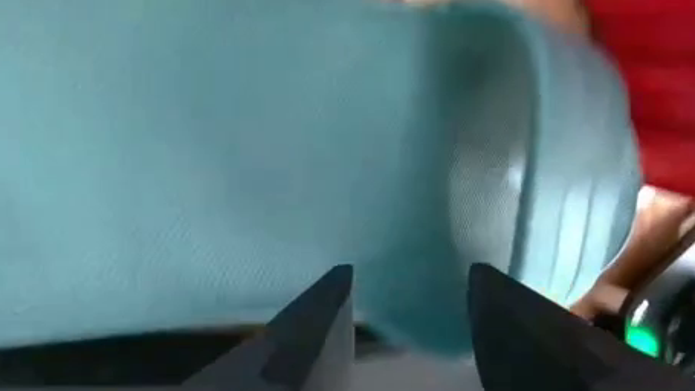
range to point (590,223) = 146 millimetres.
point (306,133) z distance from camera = 141 millimetres.
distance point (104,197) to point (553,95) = 111 millimetres.
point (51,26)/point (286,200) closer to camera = Point (51,26).
